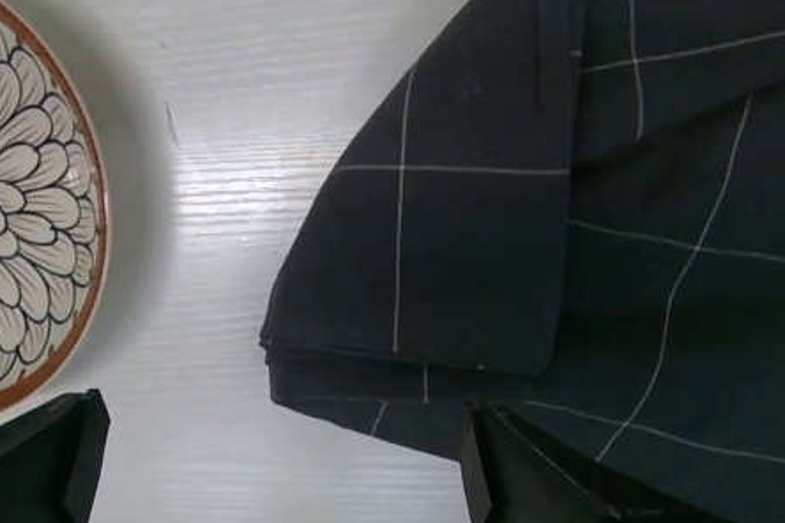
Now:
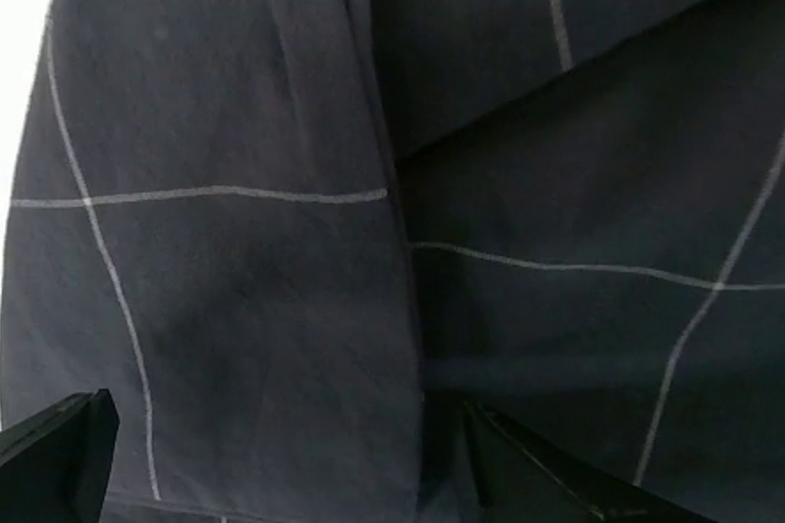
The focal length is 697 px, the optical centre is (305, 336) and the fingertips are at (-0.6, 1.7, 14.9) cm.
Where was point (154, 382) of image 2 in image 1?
[407, 280]
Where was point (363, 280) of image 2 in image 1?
[544, 219]
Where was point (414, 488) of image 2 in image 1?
[552, 343]
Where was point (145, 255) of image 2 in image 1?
[426, 208]
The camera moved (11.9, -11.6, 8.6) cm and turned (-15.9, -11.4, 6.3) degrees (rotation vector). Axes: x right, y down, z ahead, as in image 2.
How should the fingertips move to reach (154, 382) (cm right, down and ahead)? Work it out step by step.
Same point in image 1: (407, 280)
Lens distortion: small
Without the rotation = (407, 280) rotated by (15.9, 11.4, -6.3) degrees = (549, 46)
Parallax in x = 549 - 154 = 395 px
Pixels from centre = 549 - 305 = 244 px
Depth = (focal length * move right - pixels from centre * move ahead) / parallax = (697 * 11.9 - 244 * 8.6) / 395 = (8294.3 - 2098.4) / 395 = 6195.9 / 395 = 15.7 cm
Right of the camera = (x - centre x) * depth / focal length = (154 - 305) * 15.7 / 697 = -3.4 cm
Down from the camera = (y - centre y) * depth / focal length = (382 - 336) * 15.7 / 697 = 1.0 cm
From the fingertips = (right, down, depth) - fingertips = (-3.4, 1.0, 15.7) - (-0.6, 1.7, 14.9) = (-2.8, -0.7, 0.8) cm
If I closed now, would that point be between the fingertips? maybe
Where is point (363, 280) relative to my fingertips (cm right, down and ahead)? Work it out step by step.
Same point in image 1: (544, 219)
Lens distortion: small
Without the rotation = (544, 219) rotated by (15.9, 11.4, -6.3) degrees = (719, -61)
Parallax in x = 719 - 363 = 356 px
Pixels from centre = 719 - 305 = 414 px
Depth = (focal length * move right - pixels from centre * move ahead) / parallax = (697 * 11.9 - 414 * 8.6) / 356 = (8294.3 - 3560.4) / 356 = 4733.9 / 356 = 13.3 cm
Right of the camera = (x - centre x) * depth / focal length = (363 - 305) * 13.3 / 697 = 1.1 cm
Down from the camera = (y - centre y) * depth / focal length = (280 - 336) * 13.3 / 697 = -1.1 cm
From the fingertips = (right, down, depth) - fingertips = (1.1, -1.1, 13.3) - (-0.6, 1.7, 14.9) = (1.7, -2.8, -1.6) cm
If I closed now, would that point be between the fingertips? no
